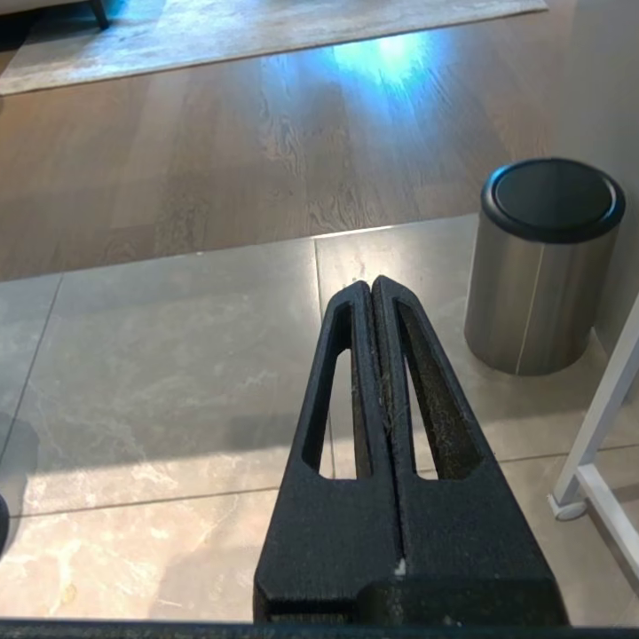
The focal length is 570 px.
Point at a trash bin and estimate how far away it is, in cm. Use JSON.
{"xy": [550, 216], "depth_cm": 80.5}
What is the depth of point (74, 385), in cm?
109.6
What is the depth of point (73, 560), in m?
0.876
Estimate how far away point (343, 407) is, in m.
0.977
